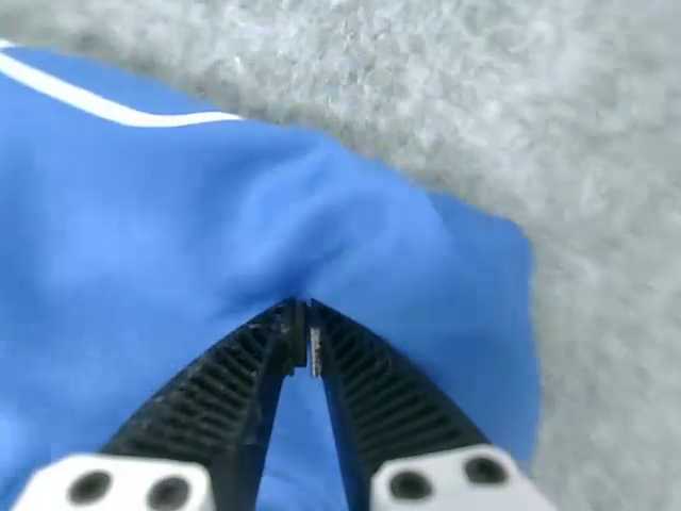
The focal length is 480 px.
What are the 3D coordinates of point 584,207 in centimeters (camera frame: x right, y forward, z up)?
(6.1, 11.9, 1.0)

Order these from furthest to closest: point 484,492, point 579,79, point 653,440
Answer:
point 653,440, point 579,79, point 484,492

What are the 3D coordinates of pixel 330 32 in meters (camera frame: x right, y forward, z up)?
(-0.001, 0.109, 0.049)

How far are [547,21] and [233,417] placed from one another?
4.12 inches

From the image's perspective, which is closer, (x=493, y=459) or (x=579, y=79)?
(x=493, y=459)

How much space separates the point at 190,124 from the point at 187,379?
0.194 feet

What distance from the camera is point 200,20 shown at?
110 mm

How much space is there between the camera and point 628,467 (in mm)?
145

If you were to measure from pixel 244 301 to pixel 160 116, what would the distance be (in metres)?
0.052

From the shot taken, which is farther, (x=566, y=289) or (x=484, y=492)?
(x=566, y=289)

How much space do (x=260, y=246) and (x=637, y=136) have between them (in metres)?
0.094

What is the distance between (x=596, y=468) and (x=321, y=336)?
0.098 metres

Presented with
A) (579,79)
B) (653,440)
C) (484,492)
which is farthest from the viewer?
(653,440)

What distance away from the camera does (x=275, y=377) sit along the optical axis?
11.1cm

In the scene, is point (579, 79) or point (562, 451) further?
point (562, 451)

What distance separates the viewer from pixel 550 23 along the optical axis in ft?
0.346

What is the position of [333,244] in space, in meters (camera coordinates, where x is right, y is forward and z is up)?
(0.000, 0.127, 0.001)

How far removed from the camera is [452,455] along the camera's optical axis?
0.258 feet

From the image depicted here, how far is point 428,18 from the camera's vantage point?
4.19 inches

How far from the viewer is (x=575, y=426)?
0.140 meters

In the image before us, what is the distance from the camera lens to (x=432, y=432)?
0.087 metres

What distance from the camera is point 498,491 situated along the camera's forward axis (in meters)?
0.073
